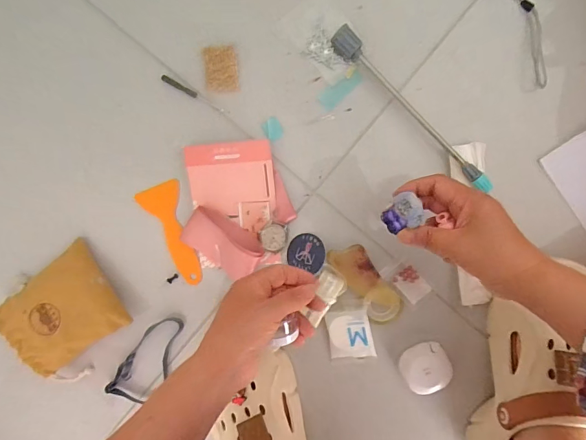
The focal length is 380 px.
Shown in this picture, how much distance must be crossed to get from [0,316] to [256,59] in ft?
1.334

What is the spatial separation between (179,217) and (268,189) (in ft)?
0.364

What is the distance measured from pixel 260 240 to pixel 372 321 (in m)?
0.160

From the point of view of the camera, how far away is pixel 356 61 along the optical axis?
15.97 inches

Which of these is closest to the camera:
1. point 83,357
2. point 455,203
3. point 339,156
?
point 455,203

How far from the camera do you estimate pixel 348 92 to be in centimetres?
41.5

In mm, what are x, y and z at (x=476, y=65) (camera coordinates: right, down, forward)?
(196, -165, 409)

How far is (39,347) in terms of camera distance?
0.435m

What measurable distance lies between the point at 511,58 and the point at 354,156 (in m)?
0.194

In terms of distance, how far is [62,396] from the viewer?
18.03 inches

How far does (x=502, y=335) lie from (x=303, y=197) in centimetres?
26.2

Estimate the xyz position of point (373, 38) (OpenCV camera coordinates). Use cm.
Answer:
(8.5, -19.1, 40.4)

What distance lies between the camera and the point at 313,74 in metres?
0.415

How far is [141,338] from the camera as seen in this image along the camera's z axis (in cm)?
46.4

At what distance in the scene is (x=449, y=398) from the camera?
0.472 meters

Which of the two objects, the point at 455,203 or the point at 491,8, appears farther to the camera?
the point at 491,8

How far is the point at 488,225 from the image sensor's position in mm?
312

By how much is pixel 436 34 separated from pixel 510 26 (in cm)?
7.5

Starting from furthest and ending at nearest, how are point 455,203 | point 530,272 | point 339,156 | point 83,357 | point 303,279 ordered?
point 83,357 → point 339,156 → point 303,279 → point 455,203 → point 530,272

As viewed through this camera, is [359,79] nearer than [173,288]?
Yes

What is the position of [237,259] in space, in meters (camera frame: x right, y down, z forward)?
(-0.062, 0.044, 0.432)

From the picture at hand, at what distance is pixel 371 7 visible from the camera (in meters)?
0.398

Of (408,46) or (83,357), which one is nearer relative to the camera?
(408,46)
